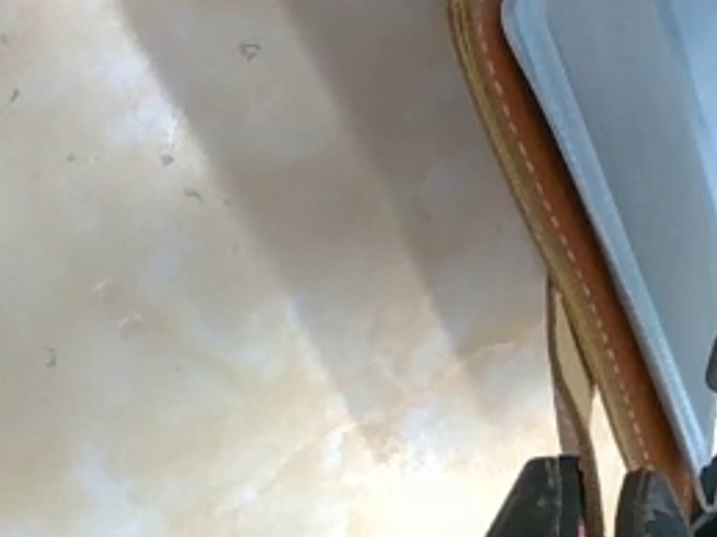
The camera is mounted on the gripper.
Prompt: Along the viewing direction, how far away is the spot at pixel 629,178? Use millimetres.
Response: 178 mm

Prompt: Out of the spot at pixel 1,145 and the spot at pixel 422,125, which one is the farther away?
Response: The spot at pixel 422,125

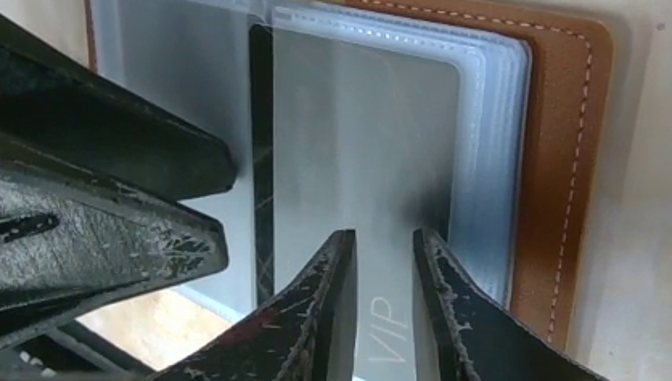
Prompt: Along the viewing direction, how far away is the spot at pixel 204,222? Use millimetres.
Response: 152 mm

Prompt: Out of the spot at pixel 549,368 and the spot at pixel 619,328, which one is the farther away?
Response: The spot at pixel 619,328

